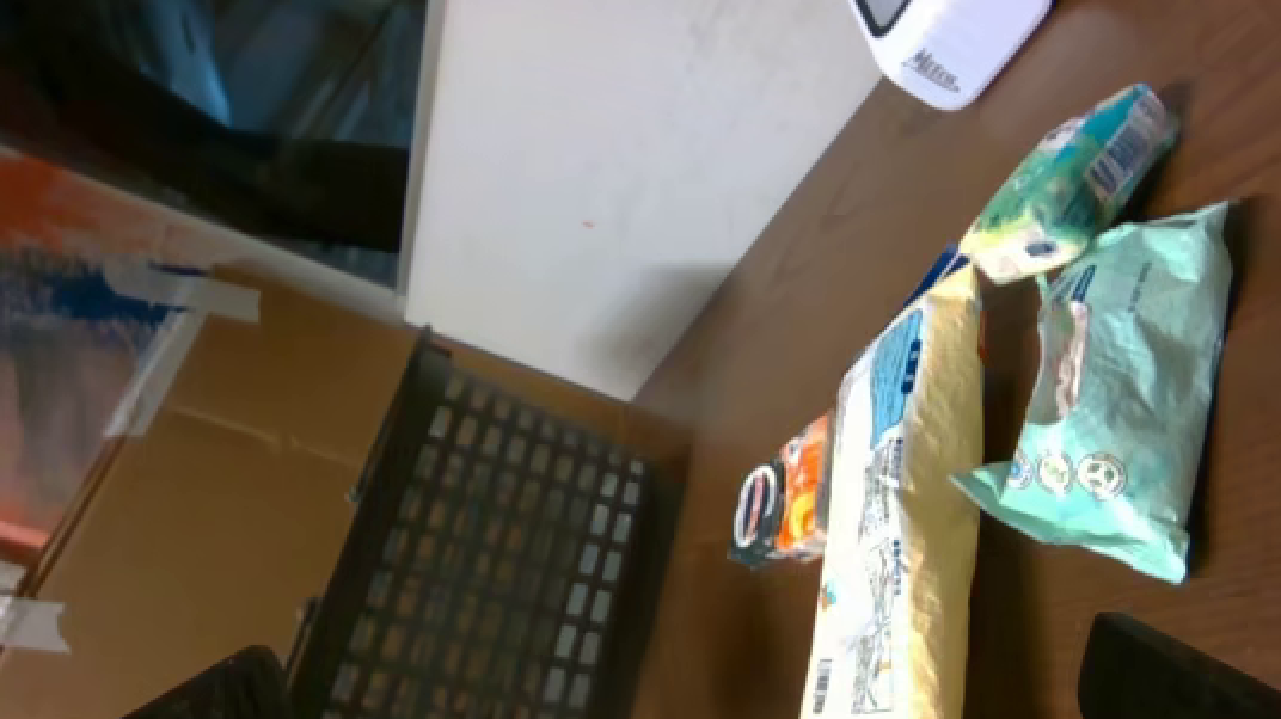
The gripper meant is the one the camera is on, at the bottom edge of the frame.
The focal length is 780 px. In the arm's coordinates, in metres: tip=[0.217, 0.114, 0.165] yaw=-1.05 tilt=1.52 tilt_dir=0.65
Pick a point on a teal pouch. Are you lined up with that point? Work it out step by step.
Teal pouch: pixel (1091, 488)
Spot straight below the gripper: below the picture
Offset right in the picture ≈ -0.008 m
Offset up in the picture ≈ 0.125 m
Picture right, in the arm's axes = (cos(yaw), sin(yaw)) = (cos(-1.05), sin(-1.05)) = (0.498, -0.867)
Picture up, in the arm's axes = (-sin(yaw), cos(yaw)) = (0.867, 0.498)
Move = offset right × picture right + offset up × picture up = -0.008 × (0.498, -0.867) + 0.125 × (0.867, 0.498) = (0.104, 0.069) m
Goal = tip + move = (0.217, 0.114) + (0.104, 0.069) = (0.321, 0.183) m
Length of the move = √(0.104² + 0.069²) = 0.125 m
Lined up (within 0.02 m)? 0.125 ≥ 0.02, so no
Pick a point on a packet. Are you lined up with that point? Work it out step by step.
Packet: pixel (1059, 201)
Spot straight below the gripper: below the picture
Offset right in the picture ≈ 0.053 m
Offset up in the picture ≈ 0.213 m
Picture right, in the arm's axes = (cos(yaw), sin(yaw)) = (cos(-1.05), sin(-1.05)) = (0.498, -0.867)
Picture up, in the arm's axes = (-sin(yaw), cos(yaw)) = (0.867, 0.498)
Move = offset right × picture right + offset up × picture up = 0.053 × (0.498, -0.867) + 0.213 × (0.867, 0.498) = (0.211, 0.060) m
Goal = tip + move = (0.217, 0.114) + (0.211, 0.060) = (0.428, 0.174) m
Length of the move = √(0.211² + 0.060²) = 0.219 m
Lined up (within 0.02 m)? 0.219 ≥ 0.02, so no
